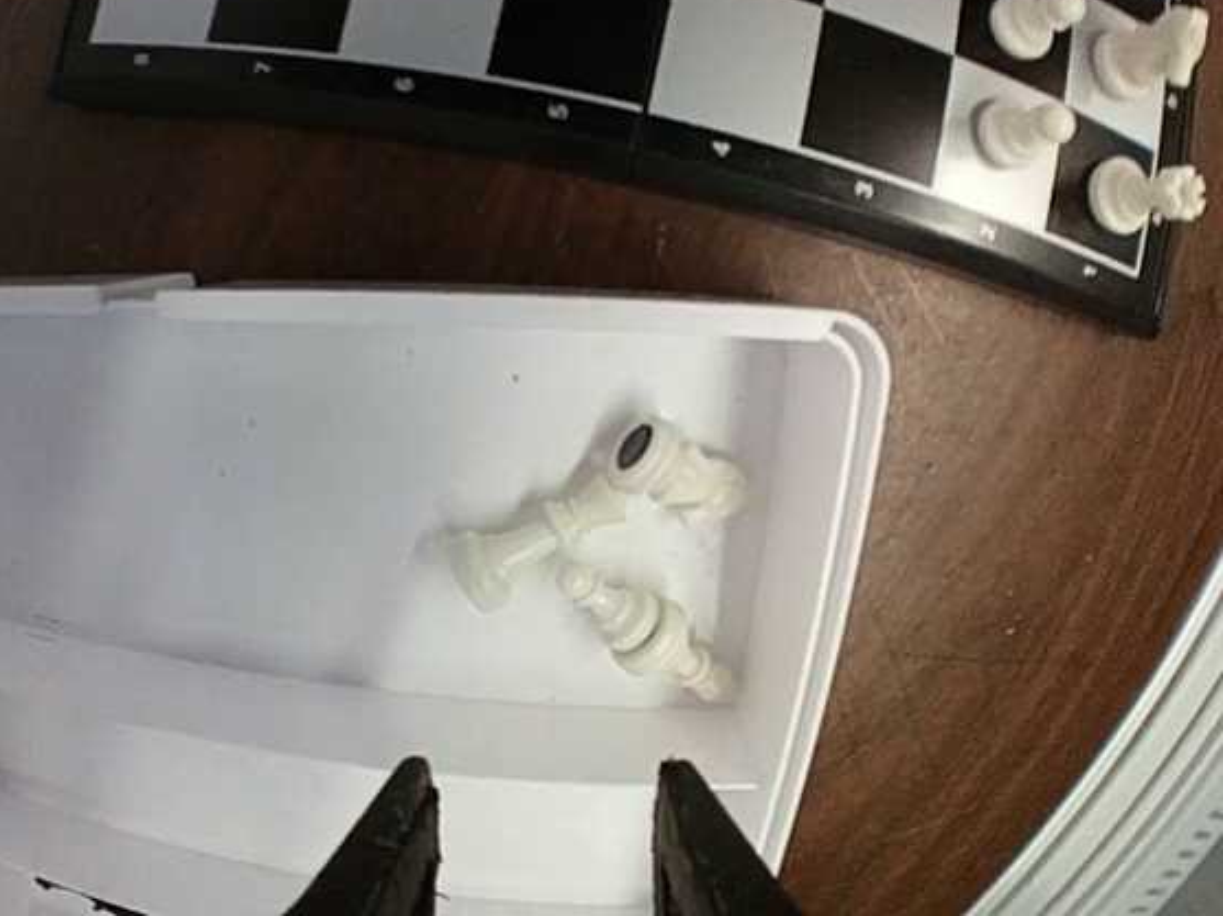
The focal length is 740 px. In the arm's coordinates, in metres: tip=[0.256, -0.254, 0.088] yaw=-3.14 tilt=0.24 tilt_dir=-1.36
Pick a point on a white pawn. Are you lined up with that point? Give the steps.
White pawn: pixel (1026, 20)
Going straight down, the gripper lands at: (564, 585)
Offset right in the image: about 0.102 m
Offset up in the image: about 0.131 m
Image right, in the arm's axes = (cos(yaw), sin(yaw)) = (cos(-3.14), sin(-3.14)) = (-1.000, -0.002)
Image up, in the arm's axes = (-sin(yaw), cos(yaw)) = (0.002, -1.000)
Move = offset right * image right + offset up * image up = 0.102 * (-1.000, -0.002) + 0.131 * (0.002, -1.000) = (-0.102, -0.131) m
Target = tip + move = (0.256, -0.254) + (-0.102, -0.131) = (0.154, -0.385) m
Length of the move = sqrt((-0.102)^2 + (-0.131)^2) = 0.166 m
Lined up (within 0.02 m)? 0.166 >= 0.02, so no
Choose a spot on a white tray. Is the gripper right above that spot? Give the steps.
White tray: pixel (148, 618)
Going straight down, the gripper lands at: (564, 585)
Offset right in the image: about -0.114 m
Offset up in the image: about -0.021 m
Image right, in the arm's axes = (cos(yaw), sin(yaw)) = (cos(-3.14), sin(-3.14)) = (-1.000, -0.002)
Image up, in the arm's axes = (-sin(yaw), cos(yaw)) = (0.002, -1.000)
Move = offset right * image right + offset up * image up = -0.114 * (-1.000, -0.002) + (-0.021) * (0.002, -1.000) = (0.114, 0.021) m
Target = tip + move = (0.256, -0.254) + (0.114, 0.021) = (0.370, -0.233) m
Length of the move = sqrt(0.114^2 + 0.021^2) = 0.116 m
Lined up (within 0.02 m)? 0.116 >= 0.02, so no
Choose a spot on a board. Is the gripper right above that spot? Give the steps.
Board: pixel (743, 36)
Going straight down, the gripper lands at: (564, 585)
Offset right in the image: about 0.035 m
Offset up in the image: about 0.119 m
Image right, in the arm's axes = (cos(yaw), sin(yaw)) = (cos(-3.14), sin(-3.14)) = (-1.000, -0.002)
Image up, in the arm's axes = (-sin(yaw), cos(yaw)) = (0.002, -1.000)
Move = offset right * image right + offset up * image up = 0.035 * (-1.000, -0.002) + 0.119 * (0.002, -1.000) = (-0.035, -0.119) m
Target = tip + move = (0.256, -0.254) + (-0.035, -0.119) = (0.221, -0.373) m
Length of the move = sqrt((-0.035)^2 + (-0.119)^2) = 0.124 m
Lined up (within 0.02 m)? 0.124 >= 0.02, so no
